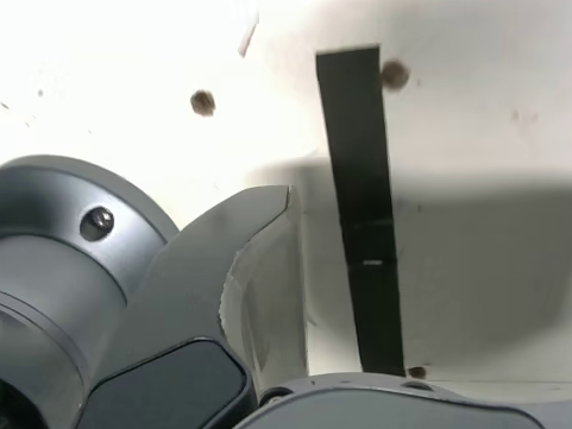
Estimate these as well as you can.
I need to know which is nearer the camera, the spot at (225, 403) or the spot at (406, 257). The spot at (225, 403).
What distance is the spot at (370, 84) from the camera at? About 148 millimetres.
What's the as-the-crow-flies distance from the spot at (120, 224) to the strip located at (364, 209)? About 92 millimetres.
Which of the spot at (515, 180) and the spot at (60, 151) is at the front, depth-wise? The spot at (515, 180).
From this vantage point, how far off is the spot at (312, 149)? About 163 millimetres.
